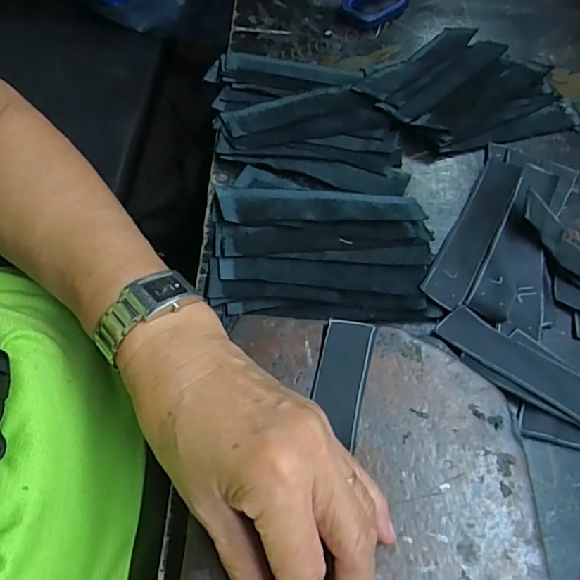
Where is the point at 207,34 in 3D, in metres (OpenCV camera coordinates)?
(-0.127, -0.392, 0.725)

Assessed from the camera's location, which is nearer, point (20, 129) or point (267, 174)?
point (20, 129)

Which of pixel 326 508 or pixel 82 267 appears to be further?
pixel 82 267

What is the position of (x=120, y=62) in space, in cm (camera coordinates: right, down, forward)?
(-25.9, -34.6, 72.3)

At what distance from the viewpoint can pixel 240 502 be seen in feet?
0.587

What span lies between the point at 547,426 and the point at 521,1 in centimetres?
38.3

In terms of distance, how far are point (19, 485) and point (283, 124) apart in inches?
10.98

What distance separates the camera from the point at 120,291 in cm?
23.0

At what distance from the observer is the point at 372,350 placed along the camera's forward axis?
0.271 m

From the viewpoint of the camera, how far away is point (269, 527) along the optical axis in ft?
0.580

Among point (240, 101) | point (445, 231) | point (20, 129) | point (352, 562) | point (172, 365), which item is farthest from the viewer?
point (240, 101)

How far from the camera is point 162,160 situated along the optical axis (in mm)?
1388

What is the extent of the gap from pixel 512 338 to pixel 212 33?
2.142ft

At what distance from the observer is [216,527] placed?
0.201m

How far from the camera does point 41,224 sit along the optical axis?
25.6 cm

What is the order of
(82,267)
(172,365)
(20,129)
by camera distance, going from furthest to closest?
(20,129) > (82,267) > (172,365)

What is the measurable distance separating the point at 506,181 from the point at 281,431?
249 mm

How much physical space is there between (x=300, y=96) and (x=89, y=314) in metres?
0.231

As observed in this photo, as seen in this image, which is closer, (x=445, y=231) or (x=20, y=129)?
(x=20, y=129)

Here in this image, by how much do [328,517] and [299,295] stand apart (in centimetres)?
13.8

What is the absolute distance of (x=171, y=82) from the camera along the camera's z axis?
52.02 inches

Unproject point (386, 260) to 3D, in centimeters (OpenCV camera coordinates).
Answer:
(6.2, -1.9, 30.5)

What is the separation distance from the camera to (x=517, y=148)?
1.191 feet
